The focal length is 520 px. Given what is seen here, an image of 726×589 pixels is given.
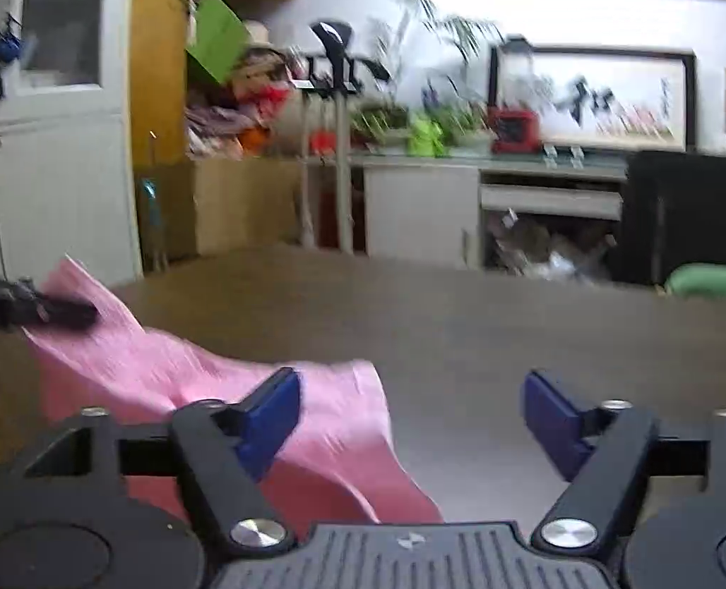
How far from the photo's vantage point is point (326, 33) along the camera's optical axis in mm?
1473

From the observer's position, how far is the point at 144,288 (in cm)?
61.4

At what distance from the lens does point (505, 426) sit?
320 mm

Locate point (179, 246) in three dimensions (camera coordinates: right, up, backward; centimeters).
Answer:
(-61.7, 15.3, -168.9)

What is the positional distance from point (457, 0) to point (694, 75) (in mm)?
1035

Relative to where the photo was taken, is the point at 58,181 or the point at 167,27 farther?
the point at 167,27

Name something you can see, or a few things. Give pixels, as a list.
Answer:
- towel (334, 432)

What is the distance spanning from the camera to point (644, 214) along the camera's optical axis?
118.6cm

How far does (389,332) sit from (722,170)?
1094 mm

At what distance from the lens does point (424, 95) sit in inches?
77.90

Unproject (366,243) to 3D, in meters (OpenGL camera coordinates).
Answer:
(0.011, 0.181, -1.844)

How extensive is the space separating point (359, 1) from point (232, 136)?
2.827ft

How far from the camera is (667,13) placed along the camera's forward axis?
1.562 m

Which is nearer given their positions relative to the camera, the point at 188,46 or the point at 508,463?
the point at 508,463

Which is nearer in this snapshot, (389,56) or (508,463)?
(508,463)

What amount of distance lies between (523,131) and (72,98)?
1.459m

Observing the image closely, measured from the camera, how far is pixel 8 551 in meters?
0.048

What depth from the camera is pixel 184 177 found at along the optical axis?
63.18 inches
